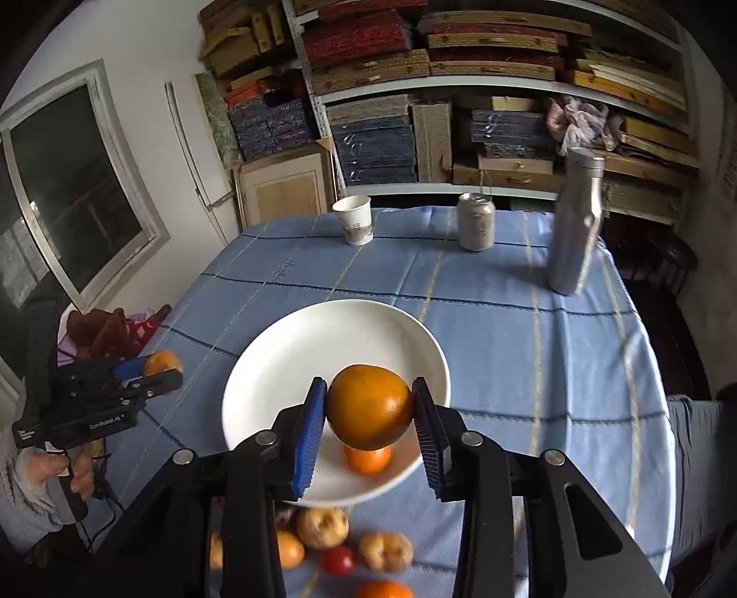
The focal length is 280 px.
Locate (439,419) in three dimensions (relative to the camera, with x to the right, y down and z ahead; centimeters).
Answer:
(2.2, 3.4, 8.5)

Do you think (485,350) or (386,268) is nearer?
(485,350)

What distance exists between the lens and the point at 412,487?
0.750 ft

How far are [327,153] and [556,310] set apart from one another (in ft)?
4.033

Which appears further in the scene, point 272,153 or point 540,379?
point 272,153

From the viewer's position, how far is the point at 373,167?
4.182 feet

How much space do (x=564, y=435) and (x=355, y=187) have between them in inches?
56.12

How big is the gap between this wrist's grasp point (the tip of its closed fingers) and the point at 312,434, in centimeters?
4.8

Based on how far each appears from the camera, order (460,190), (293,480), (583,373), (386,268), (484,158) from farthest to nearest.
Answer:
(460,190)
(484,158)
(386,268)
(583,373)
(293,480)

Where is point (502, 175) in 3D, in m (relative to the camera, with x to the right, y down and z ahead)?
(0.586, -0.614, 1.060)

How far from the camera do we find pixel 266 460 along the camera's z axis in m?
0.068

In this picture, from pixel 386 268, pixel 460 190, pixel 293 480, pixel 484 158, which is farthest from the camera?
pixel 460 190

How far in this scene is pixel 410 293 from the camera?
16.43 inches

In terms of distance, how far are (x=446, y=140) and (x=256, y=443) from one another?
135.9cm

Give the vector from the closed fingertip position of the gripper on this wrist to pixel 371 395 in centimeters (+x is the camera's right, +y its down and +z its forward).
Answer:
(-0.1, -0.4, -1.8)

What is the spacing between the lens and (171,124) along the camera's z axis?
947 mm

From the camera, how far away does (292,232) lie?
25.82 inches

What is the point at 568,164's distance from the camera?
25.2cm

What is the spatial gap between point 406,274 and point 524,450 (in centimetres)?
31.3

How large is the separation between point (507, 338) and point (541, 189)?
3.601 feet

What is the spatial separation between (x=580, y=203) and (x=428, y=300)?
0.255 m

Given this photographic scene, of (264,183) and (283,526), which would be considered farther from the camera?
(264,183)

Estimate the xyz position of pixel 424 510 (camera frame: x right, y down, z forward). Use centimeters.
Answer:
(4.9, 17.9, 21.0)

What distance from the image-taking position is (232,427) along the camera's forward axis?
27.2cm

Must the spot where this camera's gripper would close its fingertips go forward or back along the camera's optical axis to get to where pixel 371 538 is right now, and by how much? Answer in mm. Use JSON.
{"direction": "forward", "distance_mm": 51}

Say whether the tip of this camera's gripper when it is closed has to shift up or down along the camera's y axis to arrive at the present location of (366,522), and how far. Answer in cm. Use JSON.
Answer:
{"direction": "down", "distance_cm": 15.6}

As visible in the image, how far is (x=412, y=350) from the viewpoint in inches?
12.60
